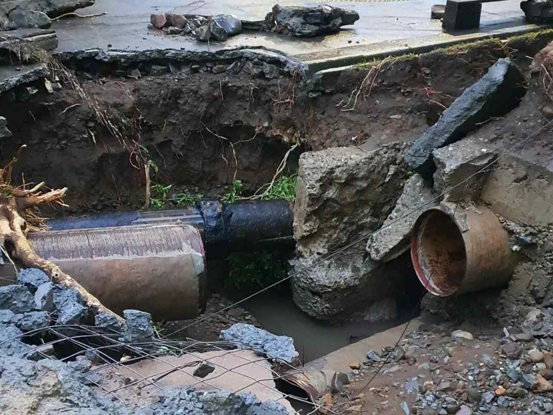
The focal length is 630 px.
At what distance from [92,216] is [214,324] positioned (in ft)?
4.69

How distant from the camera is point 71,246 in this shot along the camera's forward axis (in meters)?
4.18

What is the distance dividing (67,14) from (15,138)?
1978 millimetres

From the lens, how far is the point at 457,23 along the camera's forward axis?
265 inches

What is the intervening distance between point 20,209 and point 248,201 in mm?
2135

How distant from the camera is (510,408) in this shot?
3.64m

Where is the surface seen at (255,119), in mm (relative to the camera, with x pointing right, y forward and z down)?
(-201, 6128, -857)

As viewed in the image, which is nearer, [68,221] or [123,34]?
[68,221]

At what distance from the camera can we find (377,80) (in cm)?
576

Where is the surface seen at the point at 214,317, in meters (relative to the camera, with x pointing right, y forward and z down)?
(-0.56, 5.74, 1.00)

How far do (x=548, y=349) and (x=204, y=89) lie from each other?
3685 mm

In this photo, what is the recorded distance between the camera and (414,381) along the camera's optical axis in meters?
4.09

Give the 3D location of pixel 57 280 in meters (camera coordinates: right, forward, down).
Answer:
(-1.24, 3.61, 0.41)

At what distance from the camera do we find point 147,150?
5.97 meters

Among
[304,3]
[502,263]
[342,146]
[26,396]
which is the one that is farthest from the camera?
[304,3]

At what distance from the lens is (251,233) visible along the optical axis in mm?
5695

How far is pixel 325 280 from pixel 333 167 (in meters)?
1.02

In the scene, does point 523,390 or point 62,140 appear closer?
point 523,390

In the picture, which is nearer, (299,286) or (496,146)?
(496,146)

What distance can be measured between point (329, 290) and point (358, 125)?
1.50 metres

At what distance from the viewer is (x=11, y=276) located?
3312mm

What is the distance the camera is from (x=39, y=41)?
18.1ft

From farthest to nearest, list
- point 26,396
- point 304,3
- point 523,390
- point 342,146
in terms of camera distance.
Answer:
point 304,3 > point 342,146 > point 523,390 > point 26,396
